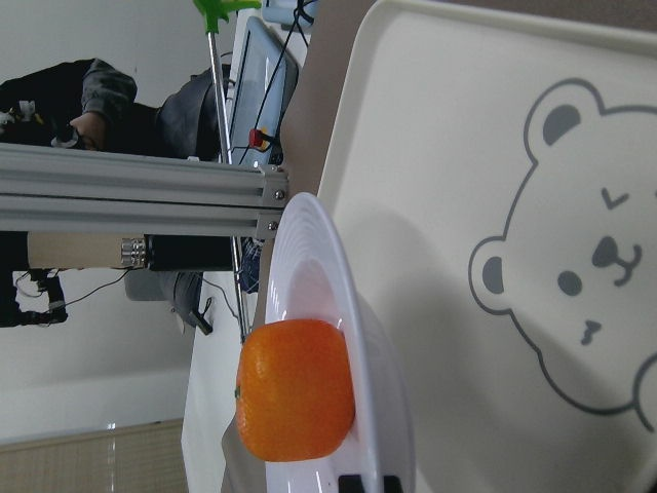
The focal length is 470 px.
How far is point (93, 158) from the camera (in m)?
0.372
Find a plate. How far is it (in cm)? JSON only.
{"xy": [311, 282], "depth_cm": 26.3}
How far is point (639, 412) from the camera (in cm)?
15.6
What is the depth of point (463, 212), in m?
0.234
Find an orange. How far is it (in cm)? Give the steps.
Pixel: (295, 390)
Edge pixels: (290, 320), (298, 459)
Apparent size = √((298 - 290)² + (459 - 320)²) = 139 px
True size ≈ 6.0 cm
Depth = focal length · true size / apparent size = 470 · 6.0 / 139 = 20.3 cm
